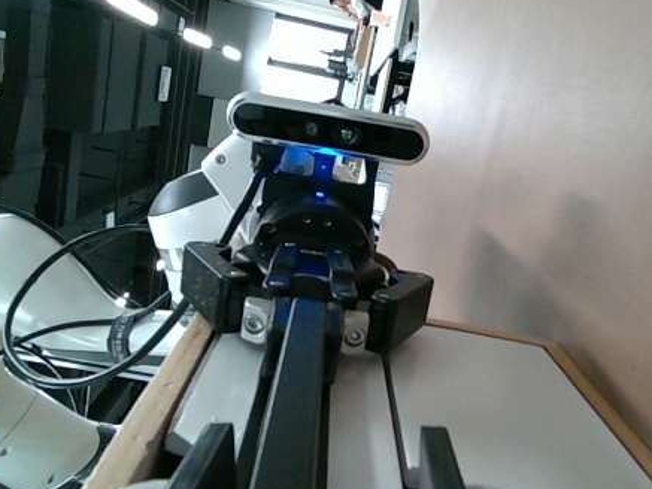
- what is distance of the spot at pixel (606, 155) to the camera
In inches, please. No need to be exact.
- About 13 in.
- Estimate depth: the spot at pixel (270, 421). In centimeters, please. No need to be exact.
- Looks like 15 cm.
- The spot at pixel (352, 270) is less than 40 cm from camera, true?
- Yes.
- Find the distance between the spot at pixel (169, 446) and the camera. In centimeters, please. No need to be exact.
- Around 19 cm.
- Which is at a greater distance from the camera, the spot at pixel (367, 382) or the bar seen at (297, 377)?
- The spot at pixel (367, 382) is deeper.
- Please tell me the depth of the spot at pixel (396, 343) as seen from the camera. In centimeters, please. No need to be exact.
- I'd say 26 cm.
